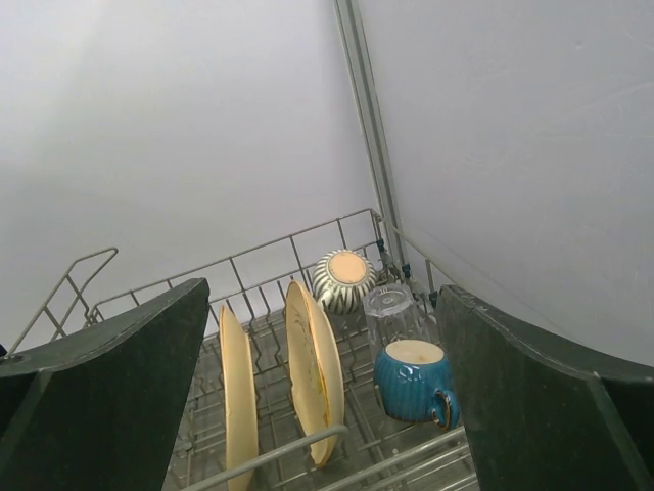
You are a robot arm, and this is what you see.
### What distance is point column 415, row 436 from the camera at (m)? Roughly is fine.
0.47 m

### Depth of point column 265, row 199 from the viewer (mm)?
746 mm

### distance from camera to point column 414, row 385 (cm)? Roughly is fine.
40 cm

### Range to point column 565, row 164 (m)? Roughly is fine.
0.35 m

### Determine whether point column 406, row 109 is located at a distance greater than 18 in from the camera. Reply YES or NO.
YES

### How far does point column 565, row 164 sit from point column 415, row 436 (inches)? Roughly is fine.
13 in

